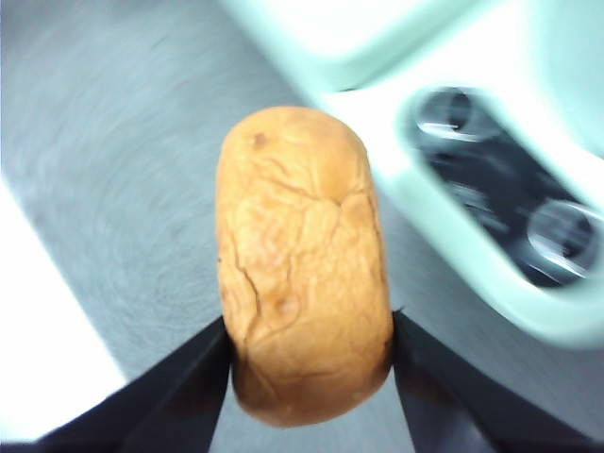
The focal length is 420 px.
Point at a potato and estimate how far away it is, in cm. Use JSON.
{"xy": [302, 265], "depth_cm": 9.9}
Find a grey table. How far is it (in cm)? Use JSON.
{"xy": [114, 170], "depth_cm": 31.6}
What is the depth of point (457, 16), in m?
0.241
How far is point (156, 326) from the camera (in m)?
0.288
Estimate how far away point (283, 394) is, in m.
0.099
